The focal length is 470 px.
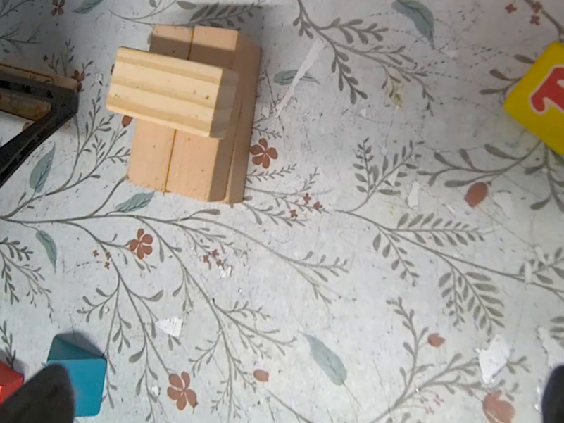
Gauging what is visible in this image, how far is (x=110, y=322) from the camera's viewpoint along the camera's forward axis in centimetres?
28.7

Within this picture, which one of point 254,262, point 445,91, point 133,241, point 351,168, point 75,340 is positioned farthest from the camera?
point 75,340

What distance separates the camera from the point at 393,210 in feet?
0.697

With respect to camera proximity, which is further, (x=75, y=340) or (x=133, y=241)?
(x=75, y=340)

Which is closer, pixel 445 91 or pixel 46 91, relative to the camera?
pixel 445 91

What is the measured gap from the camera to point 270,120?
0.773ft

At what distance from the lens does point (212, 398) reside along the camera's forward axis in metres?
0.260

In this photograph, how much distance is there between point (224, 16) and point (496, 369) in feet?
0.657

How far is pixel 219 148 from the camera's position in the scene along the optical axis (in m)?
0.218

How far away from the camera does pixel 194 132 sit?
0.671 feet

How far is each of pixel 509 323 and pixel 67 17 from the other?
29.1 cm

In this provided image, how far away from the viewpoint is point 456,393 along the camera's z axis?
0.679 ft

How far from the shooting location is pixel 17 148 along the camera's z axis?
258mm

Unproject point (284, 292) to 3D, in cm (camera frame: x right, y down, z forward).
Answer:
(0.2, 3.5, 23.8)

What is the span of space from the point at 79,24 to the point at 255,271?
181mm

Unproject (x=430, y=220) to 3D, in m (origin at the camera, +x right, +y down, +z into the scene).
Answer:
(0.065, 0.003, 0.206)

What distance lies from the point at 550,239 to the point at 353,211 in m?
0.082
